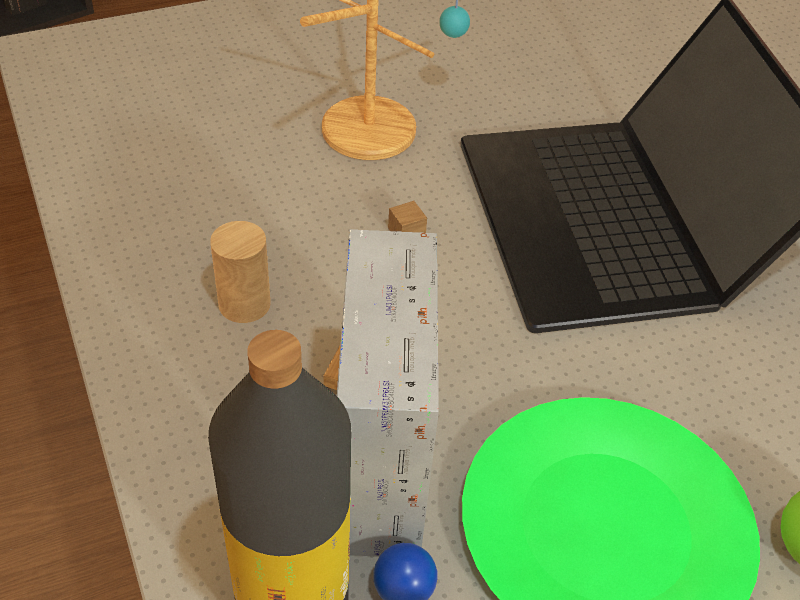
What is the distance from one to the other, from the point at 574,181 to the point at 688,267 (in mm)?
167

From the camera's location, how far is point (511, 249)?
105.4 centimetres

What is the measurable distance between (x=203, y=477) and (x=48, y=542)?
738 mm

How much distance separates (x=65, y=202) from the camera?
1089 millimetres

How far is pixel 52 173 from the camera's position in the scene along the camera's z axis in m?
1.119

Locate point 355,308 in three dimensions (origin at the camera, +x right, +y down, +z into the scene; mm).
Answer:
(-32, 6, 731)

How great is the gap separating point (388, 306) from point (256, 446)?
0.187m

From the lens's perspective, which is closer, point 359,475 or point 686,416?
point 359,475

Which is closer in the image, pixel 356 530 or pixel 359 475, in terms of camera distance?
pixel 359 475

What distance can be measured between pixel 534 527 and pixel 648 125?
1.773 feet

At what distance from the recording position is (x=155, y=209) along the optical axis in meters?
1.088

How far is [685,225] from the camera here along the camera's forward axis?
1081 millimetres

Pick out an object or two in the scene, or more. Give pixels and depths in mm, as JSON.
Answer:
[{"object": "bottle", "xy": [283, 478], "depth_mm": 588}, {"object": "box", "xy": [389, 384], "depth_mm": 685}]

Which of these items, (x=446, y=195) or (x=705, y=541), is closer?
(x=705, y=541)

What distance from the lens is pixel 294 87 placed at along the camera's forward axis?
1248mm

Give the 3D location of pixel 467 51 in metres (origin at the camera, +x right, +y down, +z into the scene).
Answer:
(0.089, -0.327, 1.319)

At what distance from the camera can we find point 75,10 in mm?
2404

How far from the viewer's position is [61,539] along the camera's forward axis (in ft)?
4.872
